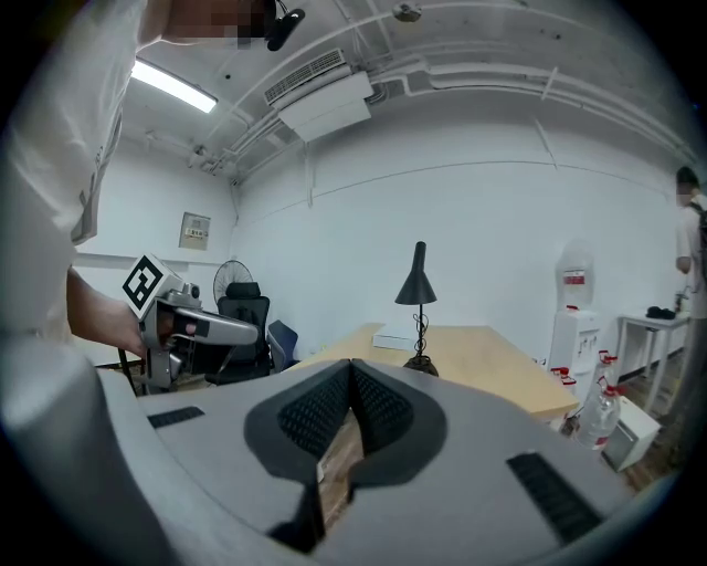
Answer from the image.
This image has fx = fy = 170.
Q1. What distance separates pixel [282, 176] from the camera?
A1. 2.07 metres.

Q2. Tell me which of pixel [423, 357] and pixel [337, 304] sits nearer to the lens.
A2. Pixel [423, 357].

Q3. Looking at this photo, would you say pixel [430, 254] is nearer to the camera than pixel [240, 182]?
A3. Yes.

